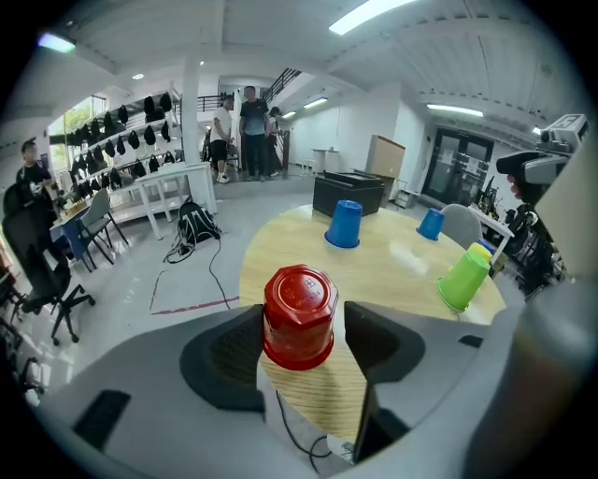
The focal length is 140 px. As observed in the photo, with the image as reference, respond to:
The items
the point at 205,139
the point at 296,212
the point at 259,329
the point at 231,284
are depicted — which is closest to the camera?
the point at 259,329

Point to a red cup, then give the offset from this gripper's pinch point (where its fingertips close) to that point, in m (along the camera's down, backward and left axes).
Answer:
(297, 316), offset (-0.011, 0.040, 0.010)

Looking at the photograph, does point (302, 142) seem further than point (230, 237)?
Yes

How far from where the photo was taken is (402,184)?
301.9 cm

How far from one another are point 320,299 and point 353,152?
13.429 ft

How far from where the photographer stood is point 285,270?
3.72 inches

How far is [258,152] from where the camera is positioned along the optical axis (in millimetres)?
2507

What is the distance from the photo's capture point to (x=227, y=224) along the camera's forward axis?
1.702 m

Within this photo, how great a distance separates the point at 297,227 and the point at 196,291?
103.5 centimetres

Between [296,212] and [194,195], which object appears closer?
[296,212]

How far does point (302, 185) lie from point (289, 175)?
0.639 metres

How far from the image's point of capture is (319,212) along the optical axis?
1.311ft

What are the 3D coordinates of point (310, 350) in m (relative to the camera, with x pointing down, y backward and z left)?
(0.074, -0.078, -0.006)

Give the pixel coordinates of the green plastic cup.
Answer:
[461,280]

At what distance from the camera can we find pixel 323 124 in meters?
3.750

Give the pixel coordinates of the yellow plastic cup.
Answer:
(481, 250)

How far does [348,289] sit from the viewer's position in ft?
0.595

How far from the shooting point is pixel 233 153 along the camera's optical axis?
3.262m

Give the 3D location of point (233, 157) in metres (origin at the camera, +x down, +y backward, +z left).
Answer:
(-2.143, -3.317, 1.835)

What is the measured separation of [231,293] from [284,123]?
648.4cm
